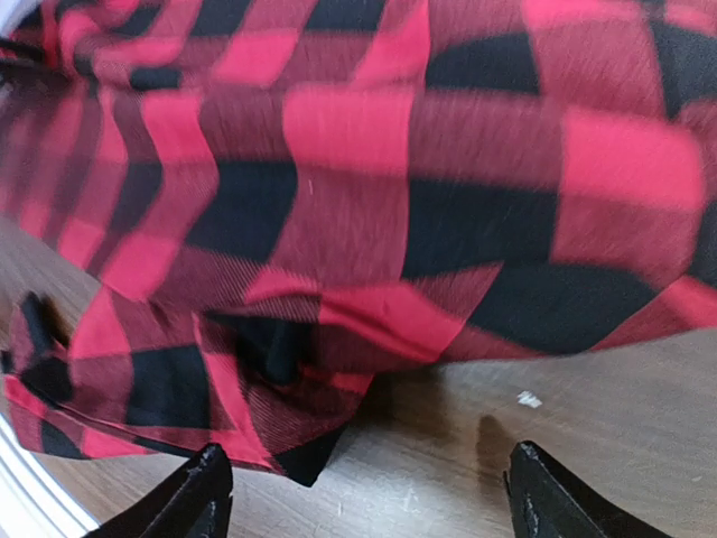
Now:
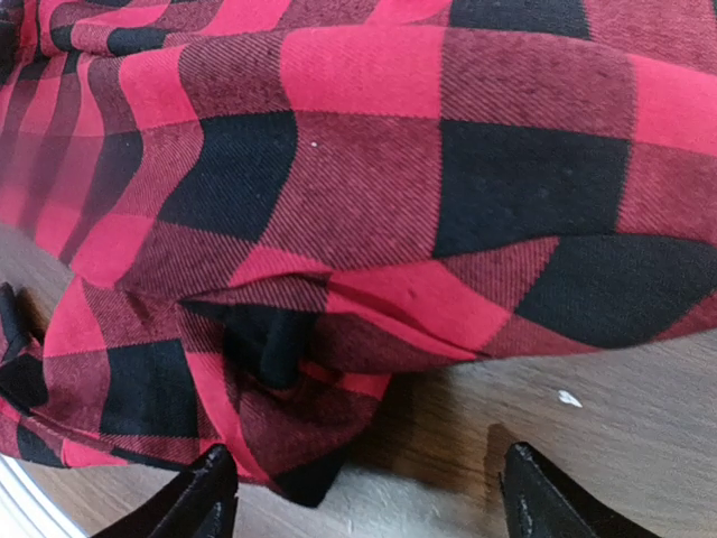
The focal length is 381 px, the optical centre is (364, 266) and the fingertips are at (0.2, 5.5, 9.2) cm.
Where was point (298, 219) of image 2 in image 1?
[298, 247]
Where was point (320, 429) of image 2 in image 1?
[314, 417]
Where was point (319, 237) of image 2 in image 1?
[315, 261]
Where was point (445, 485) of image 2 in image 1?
[422, 473]
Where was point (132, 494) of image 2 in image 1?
[146, 483]
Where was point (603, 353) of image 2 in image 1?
[549, 359]
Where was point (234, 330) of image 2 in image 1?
[245, 336]
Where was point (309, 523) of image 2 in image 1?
[305, 506]
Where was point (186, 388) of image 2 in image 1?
[200, 386]
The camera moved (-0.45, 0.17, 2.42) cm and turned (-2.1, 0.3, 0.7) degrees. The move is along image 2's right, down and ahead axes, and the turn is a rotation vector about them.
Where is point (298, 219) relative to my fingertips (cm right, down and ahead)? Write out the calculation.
Same point in image 1: (298, 247)
Lens distortion: small
Corrected for the turn = (298, 247) rotated by (2.1, -0.3, -0.7) degrees = (295, 234)
Shift in y = 234 - 219 = 15 px
Pixels from centre = 234 - 266 = -32 px
Depth = (focal length · move down - pixels from centre · move ahead) / shift = (381 · 0.17 - (-32) · 2.42) / 15 = (64.77 - (-77.44)) / 15 = 142.21 / 15 = 9.5 cm
Right of the camera = (x - centre x) · depth / focal length = (298 - 364) · 9.5 / 381 = -1.6 cm
Down from the camera = (y - centre y) · depth / focal length = (219 - 266) · 9.5 / 381 = -1.2 cm
Offset = (right, down, depth) - fingertips = (-1.6, -1.2, 9.5) - (0.2, 5.5, 9.2) = (-1.8, -6.7, 0.3) cm
Would the fingertips close on that exact spot? no
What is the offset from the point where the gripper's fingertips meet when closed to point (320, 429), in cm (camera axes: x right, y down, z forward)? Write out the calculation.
Same point in image 1: (314, 417)
Lens distortion: small
Corrected for the turn = (314, 417) rotated by (2.1, -0.3, -0.7) degrees = (314, 402)
Shift in y = 402 - 429 = -27 px
Pixels from centre = 402 - 266 = 136 px
Depth = (focal length · move down - pixels from centre · move ahead) / shift = (381 · 0.17 - 136 · 2.42) / (-27) = (64.77 - 329.12) / (-27) = -264.35 / (-27) = 9.8 cm
Right of the camera ≈ -1.2 cm
Down from the camera ≈ 4.5 cm
Offset = (right, down, depth) - fingertips = (-1.2, 4.5, 9.8) - (0.2, 5.5, 9.2) = (-1.4, -1.0, 0.6) cm
Would the fingertips close on that exact spot? maybe
